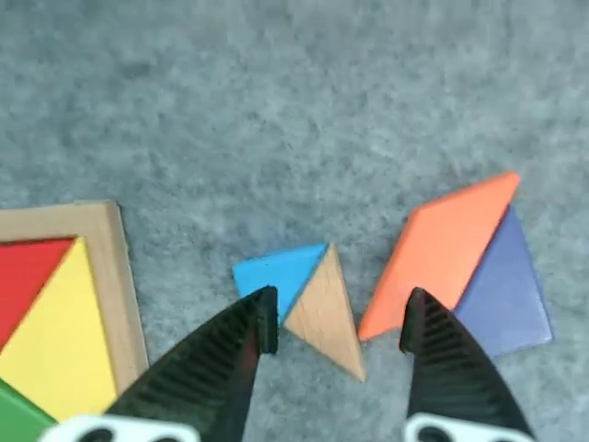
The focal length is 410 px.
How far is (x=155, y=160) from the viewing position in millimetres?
148

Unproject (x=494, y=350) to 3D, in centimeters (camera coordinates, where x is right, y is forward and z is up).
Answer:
(6.3, 13.9, -4.3)

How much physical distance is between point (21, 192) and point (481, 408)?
6.51 inches

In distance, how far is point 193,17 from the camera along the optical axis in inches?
5.38

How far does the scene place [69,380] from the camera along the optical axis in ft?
0.519

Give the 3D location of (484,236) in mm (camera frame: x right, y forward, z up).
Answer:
(57, 133, -5)

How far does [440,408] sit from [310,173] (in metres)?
0.086

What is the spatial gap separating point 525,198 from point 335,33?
0.082 metres

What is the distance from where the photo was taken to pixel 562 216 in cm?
13.8

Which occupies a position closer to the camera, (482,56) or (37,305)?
(482,56)

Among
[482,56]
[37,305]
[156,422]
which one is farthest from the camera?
[37,305]

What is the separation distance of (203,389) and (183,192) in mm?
82

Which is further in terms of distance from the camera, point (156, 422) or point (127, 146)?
point (127, 146)

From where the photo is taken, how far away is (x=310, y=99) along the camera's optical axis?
13.9 centimetres

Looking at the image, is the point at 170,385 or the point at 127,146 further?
the point at 127,146

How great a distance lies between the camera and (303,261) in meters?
0.142

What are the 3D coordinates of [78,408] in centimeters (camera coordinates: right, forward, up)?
(-8.7, 16.0, -7.2)

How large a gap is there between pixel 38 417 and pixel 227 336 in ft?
0.378

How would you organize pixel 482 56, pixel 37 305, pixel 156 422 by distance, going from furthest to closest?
1. pixel 37 305
2. pixel 482 56
3. pixel 156 422

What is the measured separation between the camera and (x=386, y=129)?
0.138 metres

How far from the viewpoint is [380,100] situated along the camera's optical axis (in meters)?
0.136

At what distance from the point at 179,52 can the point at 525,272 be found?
0.134 m

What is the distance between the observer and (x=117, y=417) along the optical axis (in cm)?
7.5
